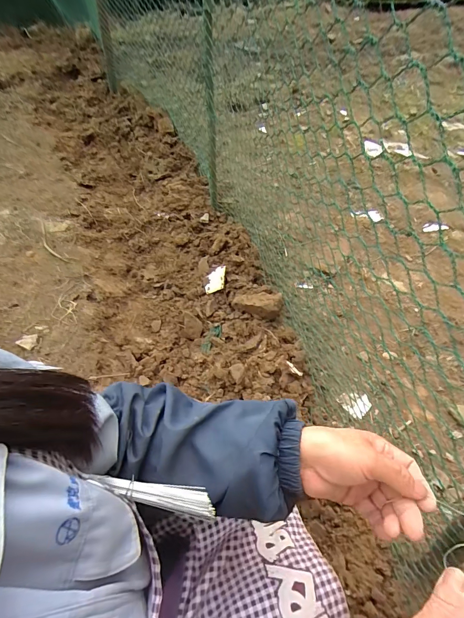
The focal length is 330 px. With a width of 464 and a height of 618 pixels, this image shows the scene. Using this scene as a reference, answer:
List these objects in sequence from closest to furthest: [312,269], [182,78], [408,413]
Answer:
1. [408,413]
2. [312,269]
3. [182,78]

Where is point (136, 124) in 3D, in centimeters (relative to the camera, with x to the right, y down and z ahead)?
(-43.6, -84.8, 149.7)

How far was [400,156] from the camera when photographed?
1.38 metres

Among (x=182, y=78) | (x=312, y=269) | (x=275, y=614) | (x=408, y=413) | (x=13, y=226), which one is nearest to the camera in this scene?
(x=275, y=614)

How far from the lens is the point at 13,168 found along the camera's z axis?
1.33 metres

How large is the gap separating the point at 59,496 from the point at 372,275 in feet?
3.00

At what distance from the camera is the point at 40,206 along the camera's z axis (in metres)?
1.18

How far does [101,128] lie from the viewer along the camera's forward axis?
1.57 meters

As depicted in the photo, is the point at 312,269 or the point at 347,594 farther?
the point at 312,269

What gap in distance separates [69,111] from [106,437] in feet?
6.38

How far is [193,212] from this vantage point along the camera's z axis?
1.08 meters

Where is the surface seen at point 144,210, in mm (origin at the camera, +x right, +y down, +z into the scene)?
(-313, -352, 1170)

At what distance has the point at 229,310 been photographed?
875 mm

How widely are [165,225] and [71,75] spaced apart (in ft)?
5.30

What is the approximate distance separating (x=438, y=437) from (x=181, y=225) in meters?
0.89

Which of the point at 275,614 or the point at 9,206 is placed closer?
the point at 275,614

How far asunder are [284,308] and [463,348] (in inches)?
17.28

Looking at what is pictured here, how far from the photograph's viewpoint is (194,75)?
4.314 feet

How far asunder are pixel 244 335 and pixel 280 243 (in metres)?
0.38

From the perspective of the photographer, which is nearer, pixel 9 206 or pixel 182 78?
pixel 9 206

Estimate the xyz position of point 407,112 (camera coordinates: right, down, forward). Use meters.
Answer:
(0.855, -0.963, 1.597)

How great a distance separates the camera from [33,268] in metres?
1.00

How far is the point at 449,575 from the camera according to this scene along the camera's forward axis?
0.24 metres
